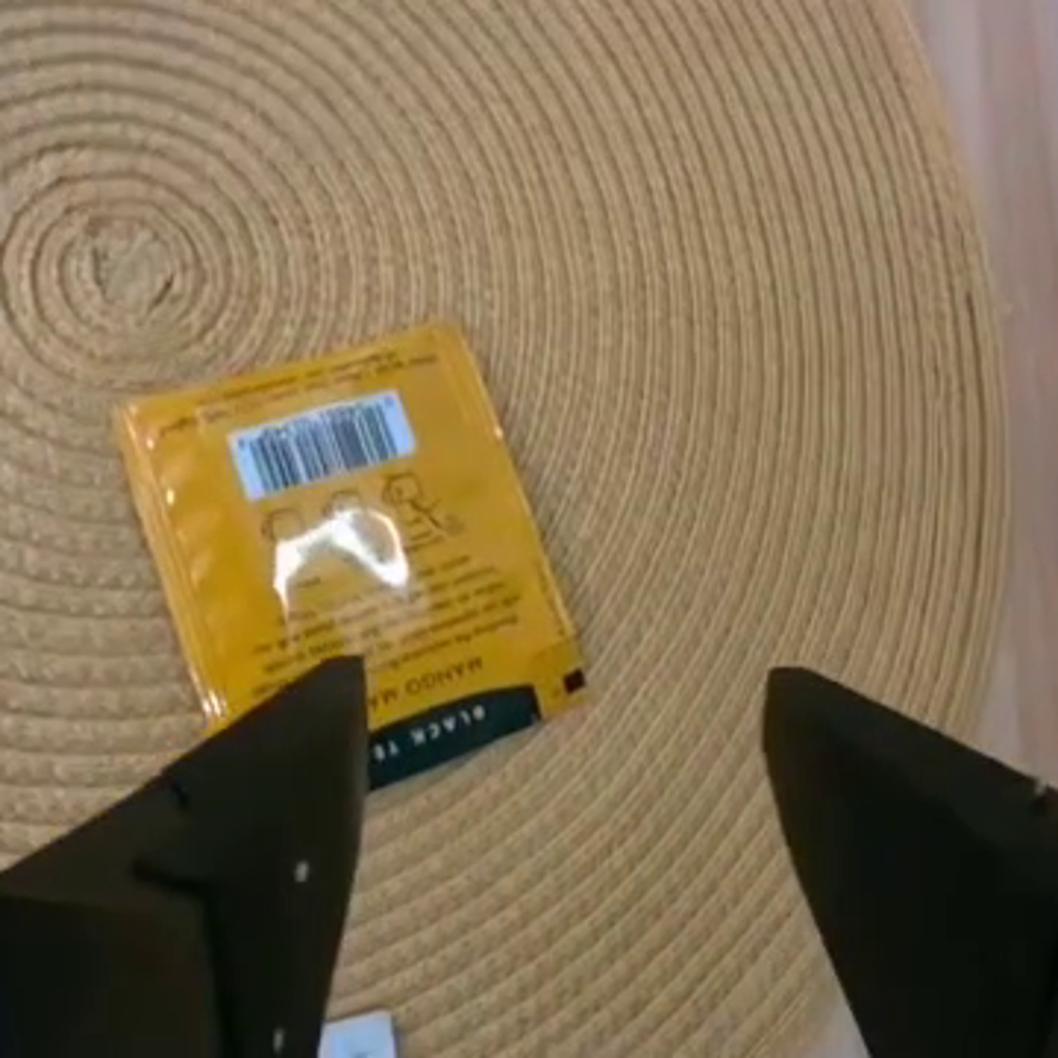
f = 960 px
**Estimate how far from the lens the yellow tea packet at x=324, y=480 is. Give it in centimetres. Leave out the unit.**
16.8

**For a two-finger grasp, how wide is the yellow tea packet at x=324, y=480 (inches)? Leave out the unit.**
2.6

